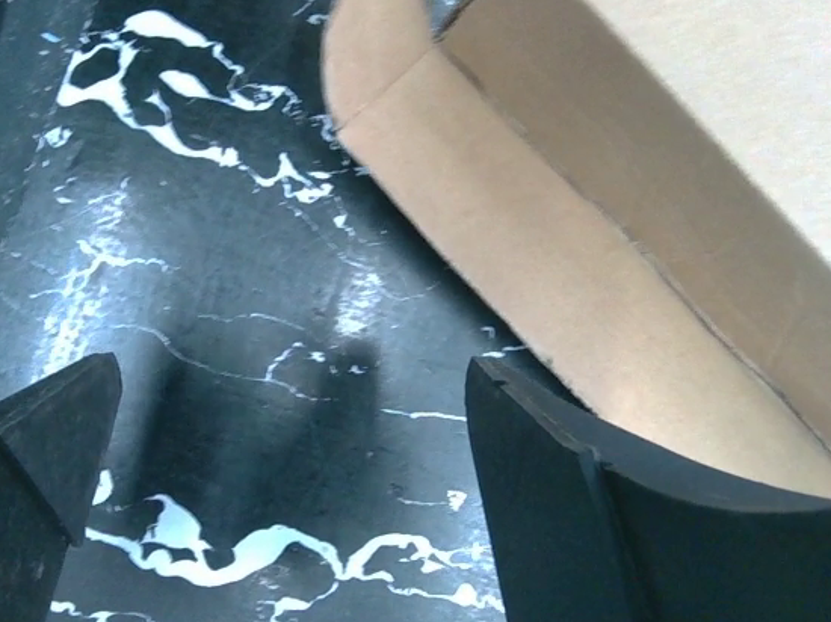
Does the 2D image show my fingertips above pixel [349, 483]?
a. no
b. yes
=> b
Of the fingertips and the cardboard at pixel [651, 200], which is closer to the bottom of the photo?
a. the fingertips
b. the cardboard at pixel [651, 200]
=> a
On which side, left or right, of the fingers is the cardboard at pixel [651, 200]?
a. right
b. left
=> a
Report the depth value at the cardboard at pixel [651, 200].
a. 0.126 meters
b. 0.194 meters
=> b
